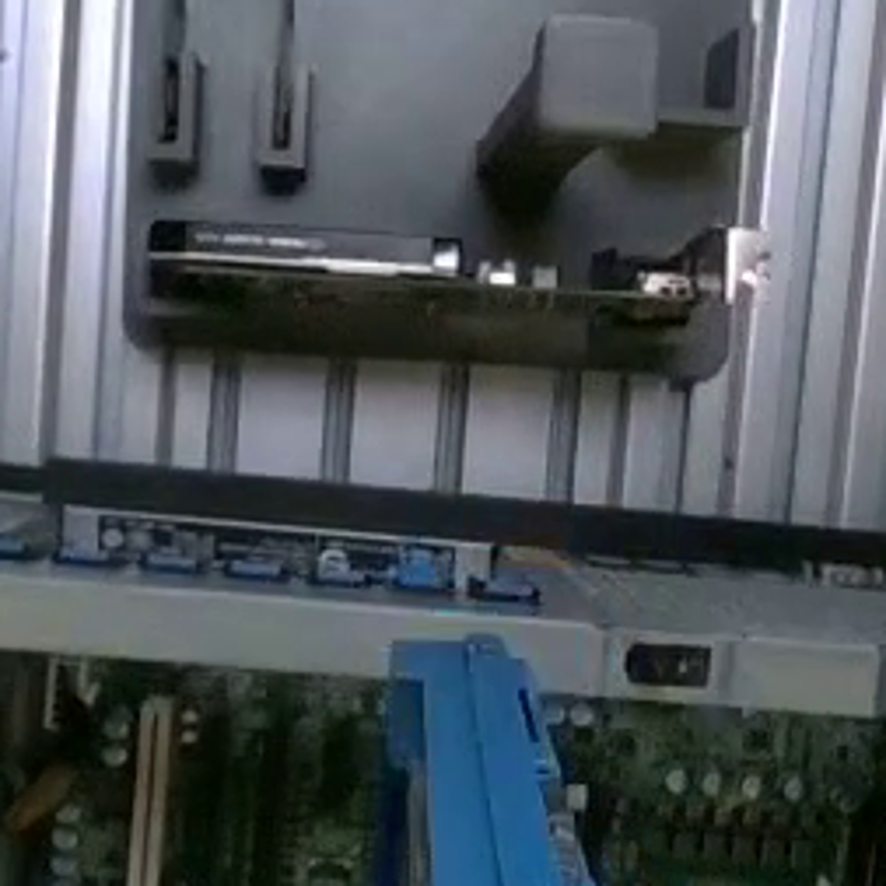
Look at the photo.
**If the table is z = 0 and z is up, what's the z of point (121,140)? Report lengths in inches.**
0.0

